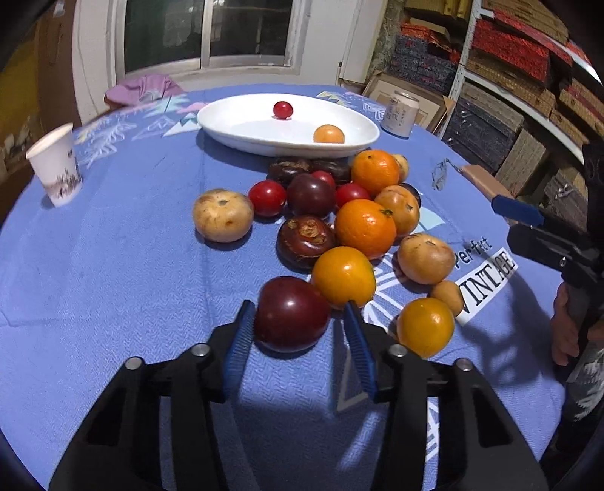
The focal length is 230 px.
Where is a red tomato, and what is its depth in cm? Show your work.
Pixel: (267, 195)
Edges: (261, 181), (276, 215)
Size in the image = sqrt((276 - 261)**2 + (215 - 181)**2) = 37 px
Physical size ~ 2.9 cm
Depth = focal length * physical size / size in the image = 230 * 2.9 / 37 = 18.0 cm
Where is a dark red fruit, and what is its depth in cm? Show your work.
Pixel: (292, 314)
Edges: (257, 308), (327, 323)
Size in the image = sqrt((327 - 257)**2 + (323 - 308)**2) = 72 px
Physical size ~ 3.5 cm
Depth = focal length * physical size / size in the image = 230 * 3.5 / 72 = 11.2 cm
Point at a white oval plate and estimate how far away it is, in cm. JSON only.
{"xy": [244, 123], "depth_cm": 30.7}
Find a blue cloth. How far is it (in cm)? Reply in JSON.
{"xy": [110, 277], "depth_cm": 12.7}
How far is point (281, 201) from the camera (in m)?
0.178
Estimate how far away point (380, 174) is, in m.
0.187
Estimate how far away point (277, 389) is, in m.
0.105
